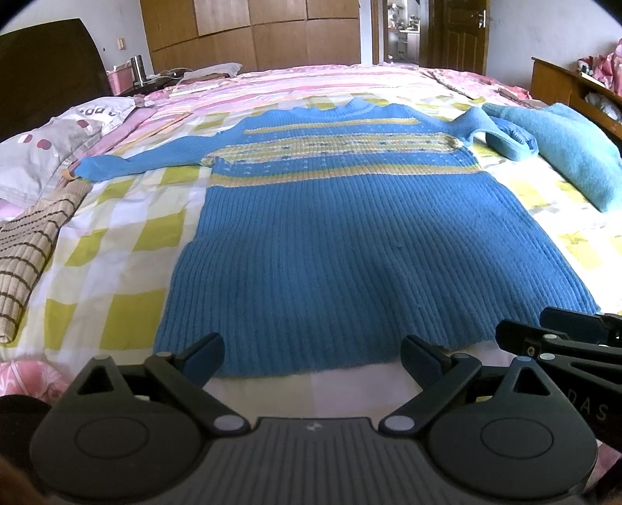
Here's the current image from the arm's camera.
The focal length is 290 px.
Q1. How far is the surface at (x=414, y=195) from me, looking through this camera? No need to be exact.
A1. Around 11 inches.

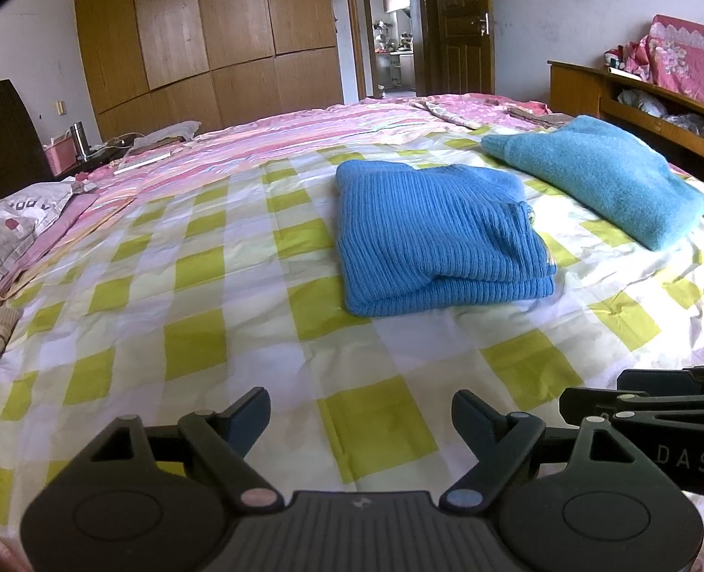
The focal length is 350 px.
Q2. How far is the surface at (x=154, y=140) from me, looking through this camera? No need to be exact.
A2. Around 49 inches.

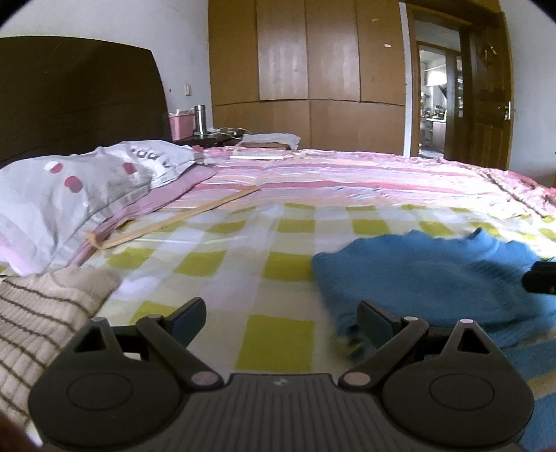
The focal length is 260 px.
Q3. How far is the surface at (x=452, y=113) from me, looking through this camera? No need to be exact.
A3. Around 120 inches.

